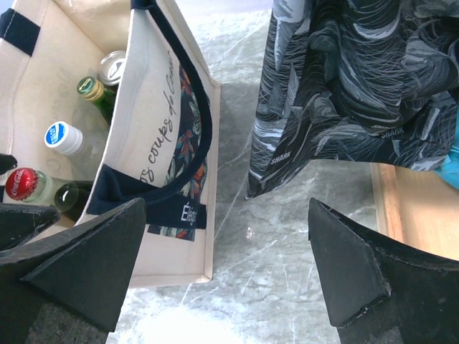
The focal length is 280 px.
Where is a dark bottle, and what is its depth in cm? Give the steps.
Location: (90, 87)
Opposite edges: (93, 103), (108, 89)
Size in the image = √((108 - 93)² + (103 - 89)²) = 21 px
Actual size ≈ 2.4 cm
Distance = focal length × actual size / size in the image = 280 × 2.4 / 21 = 32.0 cm
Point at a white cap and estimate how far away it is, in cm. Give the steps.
Location: (62, 137)
Opposite edges: (57, 151), (70, 125)
Size in the image = √((70 - 57)² + (151 - 125)²) = 29 px
Actual size ≈ 3.0 cm
Distance = focal length × actual size / size in the image = 280 × 3.0 / 29 = 29.0 cm
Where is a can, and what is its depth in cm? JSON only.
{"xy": [112, 64], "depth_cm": 38.7}
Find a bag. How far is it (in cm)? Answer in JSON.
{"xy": [160, 158], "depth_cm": 28.2}
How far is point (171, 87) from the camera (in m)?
0.302
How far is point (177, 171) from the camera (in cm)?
31.5
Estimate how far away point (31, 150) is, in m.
0.285
